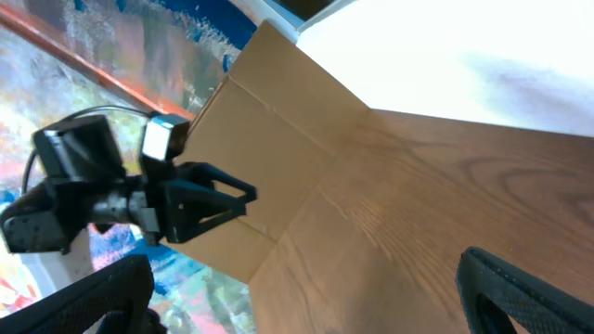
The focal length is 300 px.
how much deeper in the frame is the surface at (249, 16) than the surface at (509, 18)
A rough figure will do. Tell me briefly. That's about 58 centimetres.
the depth at the large brown cardboard panel at (270, 149)? A rough figure will do. Tell me briefly. Maybe 106 centimetres.
Which lies at the greater depth: the surface at (123, 298) or the surface at (321, 65)? Tell me briefly. The surface at (321, 65) is farther.
From where the camera sits, does the surface at (393, 21) lie nearer than the surface at (139, 70)? Yes
